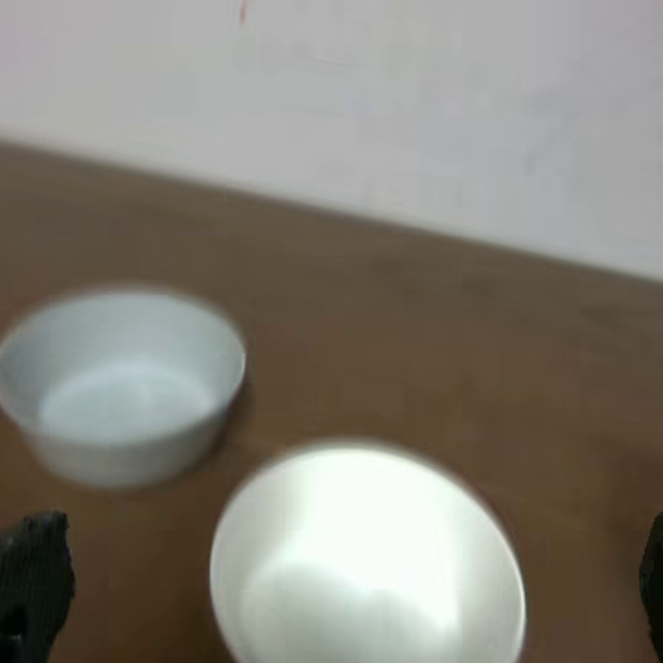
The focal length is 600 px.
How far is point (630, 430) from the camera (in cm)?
39.6
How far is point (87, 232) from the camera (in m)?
0.495
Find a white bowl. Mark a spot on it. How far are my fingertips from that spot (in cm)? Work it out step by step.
Where the fingertips would meet: pixel (341, 546), depth ≈ 9.5 cm
White bowl: pixel (367, 571), depth ≈ 27.2 cm
Forward = object depth - fingertip depth = 27.2 - 9.5 = 17.7 cm
Right of the fingertips ≈ 1.0 cm
Down from the fingertips ≈ 7.4 cm
Straight-line distance = sqrt(forward^2 + right^2 + down^2) = sqrt(17.7^2 + 1.0^2 + 7.4^2) = 19.2 cm
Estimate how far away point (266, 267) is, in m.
0.496
